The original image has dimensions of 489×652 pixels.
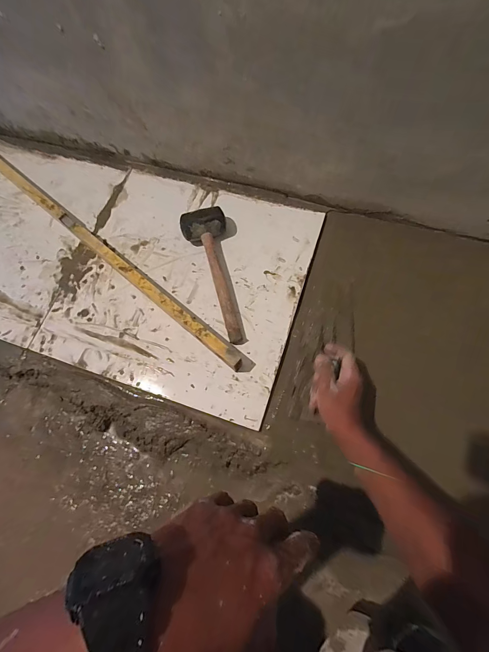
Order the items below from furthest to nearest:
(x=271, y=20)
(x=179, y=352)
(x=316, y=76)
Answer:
(x=179, y=352), (x=316, y=76), (x=271, y=20)

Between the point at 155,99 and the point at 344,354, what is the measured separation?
591 millimetres

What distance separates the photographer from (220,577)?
0.602ft

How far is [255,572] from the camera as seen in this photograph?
19.4cm

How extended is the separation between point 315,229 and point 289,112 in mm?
229

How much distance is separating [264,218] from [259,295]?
0.631ft

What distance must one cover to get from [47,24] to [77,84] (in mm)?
99

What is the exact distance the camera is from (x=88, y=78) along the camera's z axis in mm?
579

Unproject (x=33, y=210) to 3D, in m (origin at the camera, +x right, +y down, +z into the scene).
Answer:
(-0.510, -0.280, 0.725)

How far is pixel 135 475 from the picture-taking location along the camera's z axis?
0.563 metres

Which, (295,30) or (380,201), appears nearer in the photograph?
(295,30)

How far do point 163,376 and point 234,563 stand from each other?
16.43 inches

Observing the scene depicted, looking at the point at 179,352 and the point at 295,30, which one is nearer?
the point at 295,30

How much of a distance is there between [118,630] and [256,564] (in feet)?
0.286

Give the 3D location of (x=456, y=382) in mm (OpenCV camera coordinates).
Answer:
(387, 102, 547)

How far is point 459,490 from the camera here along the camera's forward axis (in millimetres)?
489

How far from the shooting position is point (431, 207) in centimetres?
59.9

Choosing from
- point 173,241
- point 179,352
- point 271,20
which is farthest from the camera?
point 173,241

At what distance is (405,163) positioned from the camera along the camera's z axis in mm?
540

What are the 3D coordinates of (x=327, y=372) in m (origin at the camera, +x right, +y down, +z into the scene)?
(0.131, 0.074, 0.477)

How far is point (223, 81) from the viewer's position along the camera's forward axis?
19.68 inches

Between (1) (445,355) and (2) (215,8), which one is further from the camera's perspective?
(1) (445,355)

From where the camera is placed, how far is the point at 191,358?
1.915 feet
